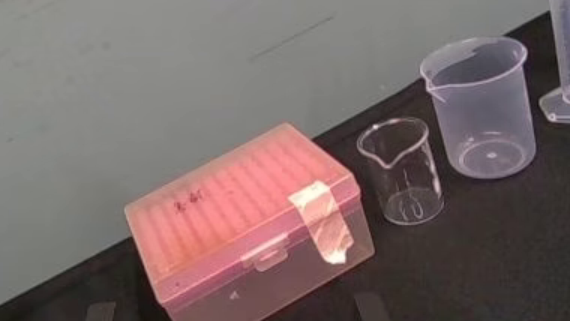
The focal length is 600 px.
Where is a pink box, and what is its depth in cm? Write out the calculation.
Pixel: (248, 239)
Endpoints: (152, 287), (351, 173)
Size in the image = sqrt((351 - 152)^2 + (287 - 173)^2) = 229 px
Actual size ≈ 12.0 cm
Depth = focal length * actual size / size in the image = 600 * 12.0 / 229 = 31.4 cm
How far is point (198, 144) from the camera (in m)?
0.706
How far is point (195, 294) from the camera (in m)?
0.308
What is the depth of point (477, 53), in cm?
35.1
